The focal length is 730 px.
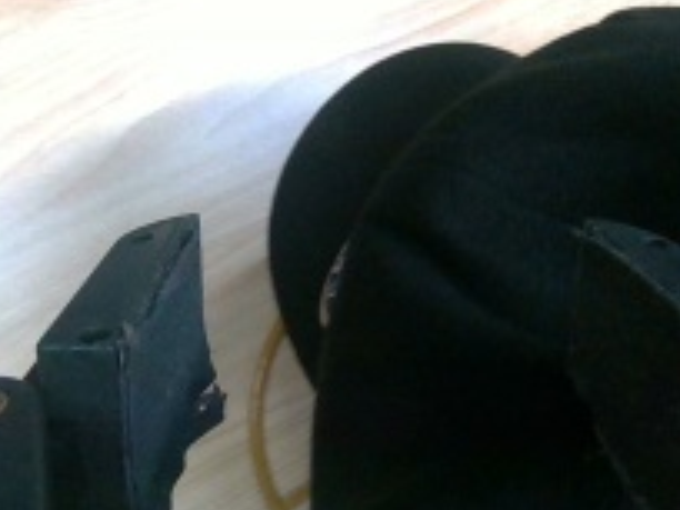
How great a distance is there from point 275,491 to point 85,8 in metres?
0.224

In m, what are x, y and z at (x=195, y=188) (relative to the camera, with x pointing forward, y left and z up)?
(0.314, 0.063, 0.029)

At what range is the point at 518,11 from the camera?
386 mm

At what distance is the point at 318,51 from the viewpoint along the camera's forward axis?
34.5cm

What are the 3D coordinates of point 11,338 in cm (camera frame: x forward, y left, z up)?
(27.9, 12.8, -3.3)

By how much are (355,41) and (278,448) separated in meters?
0.194

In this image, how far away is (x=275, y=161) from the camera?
0.327m

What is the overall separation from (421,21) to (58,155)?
18.9 centimetres

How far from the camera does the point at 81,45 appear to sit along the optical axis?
12.28 inches

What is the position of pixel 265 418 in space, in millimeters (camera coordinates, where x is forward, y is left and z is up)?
(302, 32, -68)

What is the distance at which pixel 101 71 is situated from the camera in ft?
1.024

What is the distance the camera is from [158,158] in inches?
12.27

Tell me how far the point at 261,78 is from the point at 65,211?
4.22 inches

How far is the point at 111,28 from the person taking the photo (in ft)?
1.041

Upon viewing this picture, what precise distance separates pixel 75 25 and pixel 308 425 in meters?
0.201

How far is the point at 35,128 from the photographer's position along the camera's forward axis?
29.8 cm

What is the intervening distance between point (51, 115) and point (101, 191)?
39 mm

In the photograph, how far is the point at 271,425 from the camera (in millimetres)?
302
